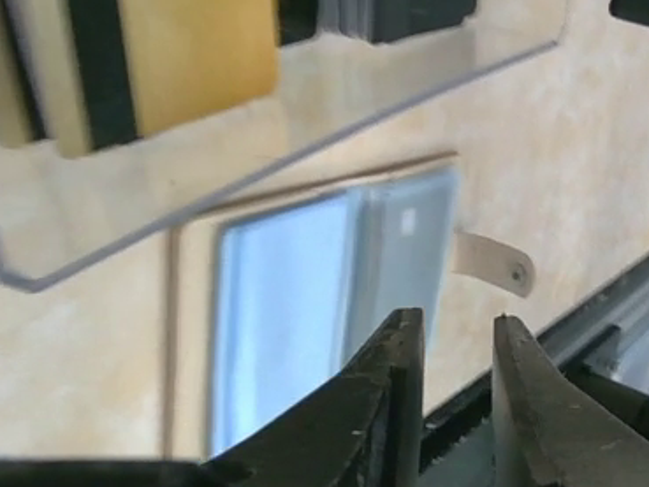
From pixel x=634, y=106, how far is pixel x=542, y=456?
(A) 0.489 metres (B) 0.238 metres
A
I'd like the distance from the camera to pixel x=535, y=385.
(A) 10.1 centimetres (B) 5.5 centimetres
A
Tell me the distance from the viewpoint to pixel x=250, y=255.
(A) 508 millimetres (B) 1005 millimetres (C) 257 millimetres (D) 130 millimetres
C
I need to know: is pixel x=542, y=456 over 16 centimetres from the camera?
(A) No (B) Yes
A
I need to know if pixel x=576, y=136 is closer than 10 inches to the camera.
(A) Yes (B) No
B
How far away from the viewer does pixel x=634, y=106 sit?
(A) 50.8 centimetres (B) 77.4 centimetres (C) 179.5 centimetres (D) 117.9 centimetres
A
